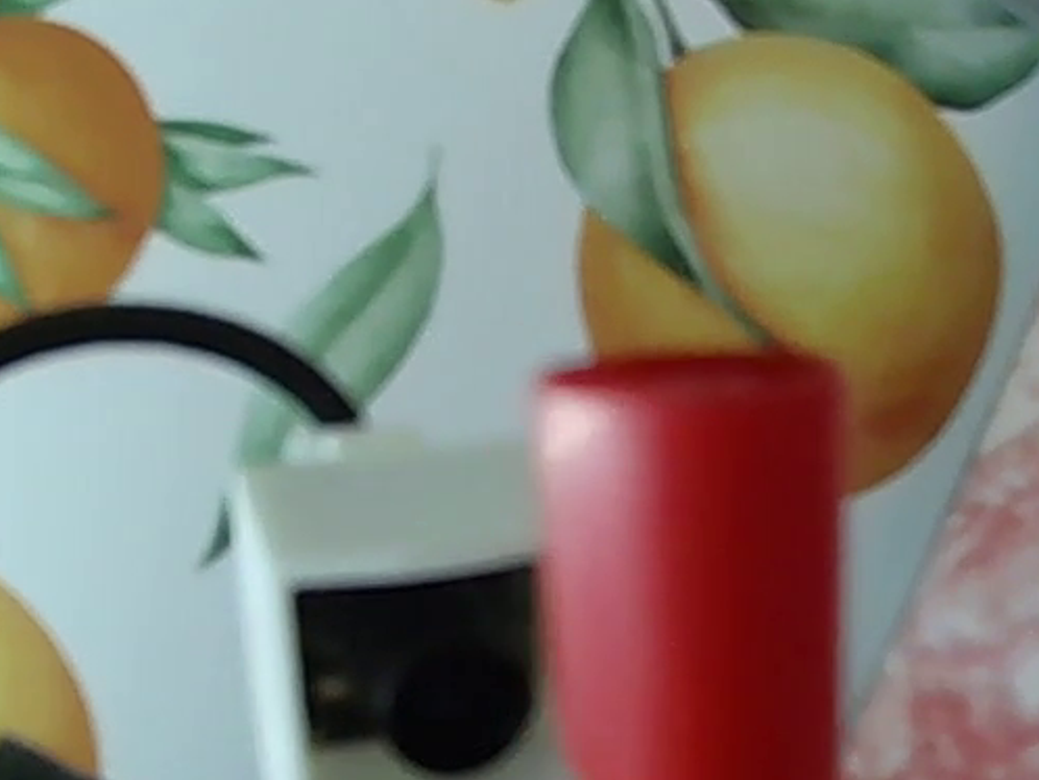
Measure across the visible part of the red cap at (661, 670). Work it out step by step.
Actual size: about 1.6 cm
Opposite edges: (547, 670), (837, 670)
Apparent size = 837 - 547 = 290 px
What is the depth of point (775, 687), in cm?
7.5
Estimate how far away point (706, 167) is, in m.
0.80
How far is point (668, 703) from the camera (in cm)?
7.4
